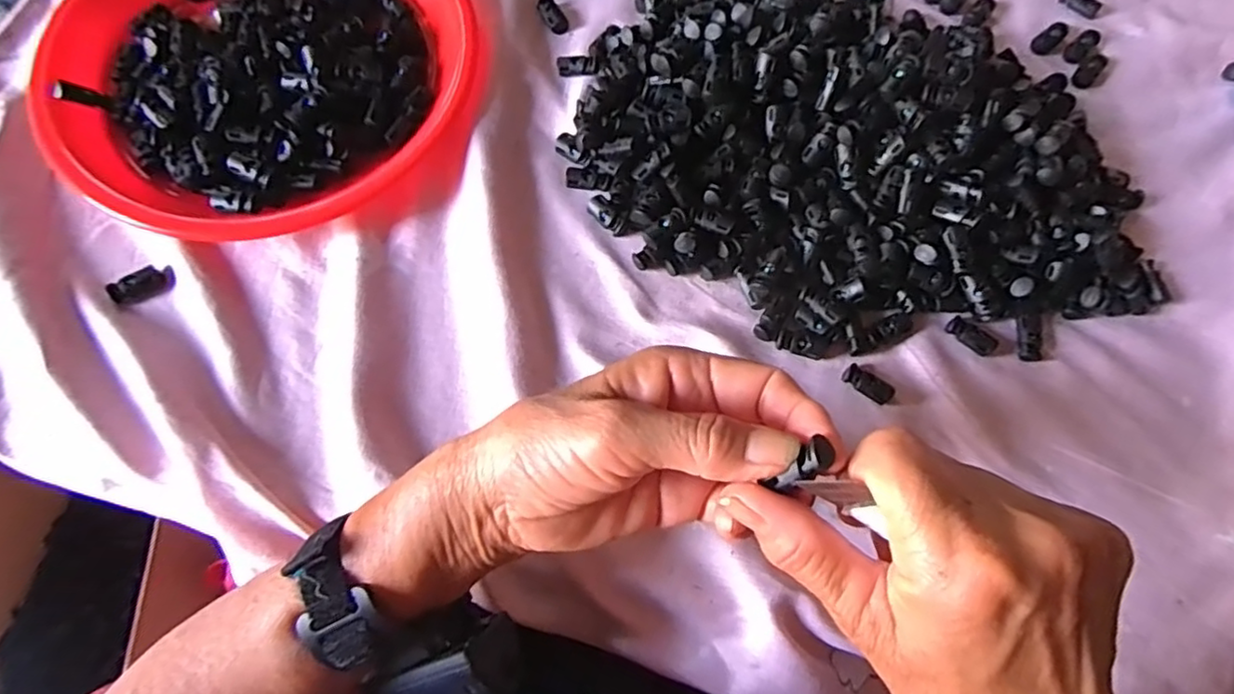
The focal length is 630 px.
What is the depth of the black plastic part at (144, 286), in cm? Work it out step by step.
Edges: (110, 299), (174, 272)
Physical size: about 4.0 cm
Size in the image = sqrt((174 - 110)^2 + (299 - 272)^2) = 69 px
Distance = focal length * physical size / size in the image = 630 * 4.0 / 69 = 36.5 cm
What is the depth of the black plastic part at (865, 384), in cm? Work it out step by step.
Edges: (845, 369), (892, 400)
Physical size: about 3.2 cm
Size in the image = sqrt((892 - 845)^2 + (400 - 369)^2) = 56 px
Distance = focal length * physical size / size in the image = 630 * 3.2 / 56 = 36.0 cm
